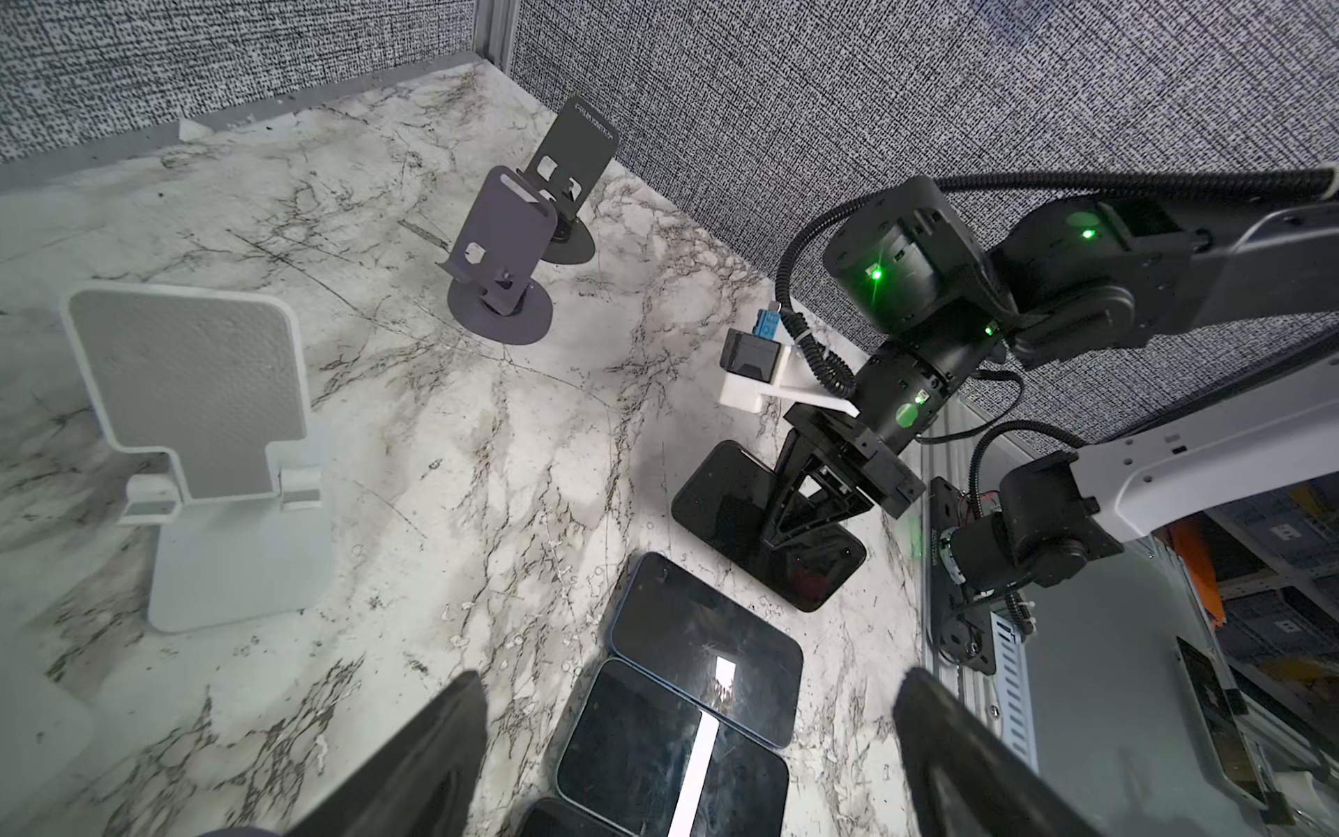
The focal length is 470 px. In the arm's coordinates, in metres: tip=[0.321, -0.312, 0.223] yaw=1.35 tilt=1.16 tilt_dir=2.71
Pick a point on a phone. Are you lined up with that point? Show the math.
Phone: pixel (681, 632)
Where the gripper would land if it went straight down: (507, 769)
Gap right in the image ≈ 0.097 m
Gap up in the image ≈ 0.074 m
Image right, in the arm's axes = (cos(yaw), sin(yaw)) = (cos(1.35), sin(1.35)) = (0.219, 0.976)
Image up, in the arm's axes = (-sin(yaw), cos(yaw)) = (-0.976, 0.219)
Move = gap right * image right + gap up * image up = 0.097 * (0.219, 0.976) + 0.074 * (-0.976, 0.219) = (-0.051, 0.111) m
Goal = tip + move = (0.321, -0.312) + (-0.051, 0.111) = (0.270, -0.201) m
Length of the move = sqrt((-0.051)^2 + 0.111^2) = 0.122 m
Lined up (within 0.02 m)? 0.122 >= 0.02, so no
